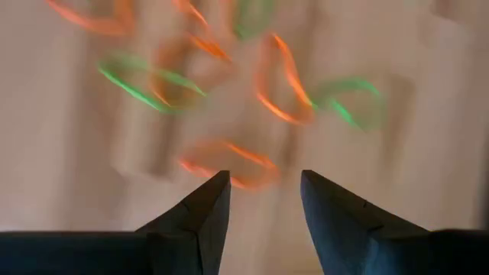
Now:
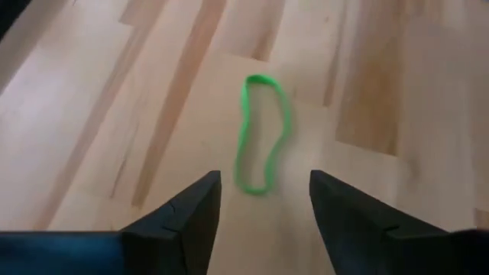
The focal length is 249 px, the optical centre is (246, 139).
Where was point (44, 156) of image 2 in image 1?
out of view
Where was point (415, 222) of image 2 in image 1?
on the gripper
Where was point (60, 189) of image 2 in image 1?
out of view
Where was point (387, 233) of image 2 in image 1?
on the gripper
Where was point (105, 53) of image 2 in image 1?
out of view
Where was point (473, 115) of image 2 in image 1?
out of view
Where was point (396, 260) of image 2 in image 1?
on the gripper
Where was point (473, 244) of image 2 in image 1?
on the gripper
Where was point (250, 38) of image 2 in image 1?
out of view
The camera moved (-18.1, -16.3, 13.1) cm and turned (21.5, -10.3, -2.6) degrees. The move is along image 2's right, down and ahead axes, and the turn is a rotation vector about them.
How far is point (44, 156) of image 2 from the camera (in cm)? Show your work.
In image 1: out of view, so can't triangulate
Depth ≈ 14.3 cm
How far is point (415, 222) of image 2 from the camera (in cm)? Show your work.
In image 1: it moves with the camera, so can't triangulate
Depth ≈ 6.2 cm
